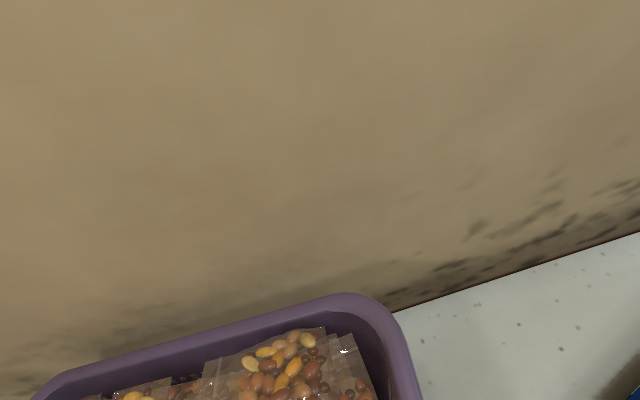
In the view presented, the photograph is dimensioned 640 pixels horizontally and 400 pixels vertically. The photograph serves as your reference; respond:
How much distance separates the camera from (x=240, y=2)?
0.124 m

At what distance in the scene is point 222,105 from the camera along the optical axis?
0.152 meters

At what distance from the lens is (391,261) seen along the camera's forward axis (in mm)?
285

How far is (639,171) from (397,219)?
202 mm

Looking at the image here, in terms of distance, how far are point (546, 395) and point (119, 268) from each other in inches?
13.10

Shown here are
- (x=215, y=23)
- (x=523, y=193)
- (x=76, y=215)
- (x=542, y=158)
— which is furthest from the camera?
(x=523, y=193)

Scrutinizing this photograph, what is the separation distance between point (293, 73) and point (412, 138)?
82mm

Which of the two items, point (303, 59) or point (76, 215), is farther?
point (76, 215)

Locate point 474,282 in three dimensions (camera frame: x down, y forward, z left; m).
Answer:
(0.092, 0.348, -0.173)

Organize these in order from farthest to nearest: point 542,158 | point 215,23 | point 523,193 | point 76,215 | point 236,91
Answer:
point 523,193
point 542,158
point 76,215
point 236,91
point 215,23

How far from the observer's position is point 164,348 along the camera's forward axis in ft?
0.821

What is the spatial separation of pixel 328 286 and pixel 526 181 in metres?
0.188

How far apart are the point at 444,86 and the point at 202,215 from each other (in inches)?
6.46

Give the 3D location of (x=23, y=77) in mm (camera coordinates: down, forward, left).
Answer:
(-51, 129, 123)

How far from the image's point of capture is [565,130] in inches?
8.05

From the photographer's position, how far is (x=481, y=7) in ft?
0.461

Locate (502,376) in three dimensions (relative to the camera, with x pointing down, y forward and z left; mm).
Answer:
(143, 252, -148)

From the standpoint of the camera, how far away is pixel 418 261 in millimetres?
293

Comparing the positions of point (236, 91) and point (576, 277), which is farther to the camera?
point (576, 277)

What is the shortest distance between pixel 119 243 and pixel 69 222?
0.031 metres

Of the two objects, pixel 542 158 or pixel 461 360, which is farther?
pixel 461 360

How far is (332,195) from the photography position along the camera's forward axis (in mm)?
210

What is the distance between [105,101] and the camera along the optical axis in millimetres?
142
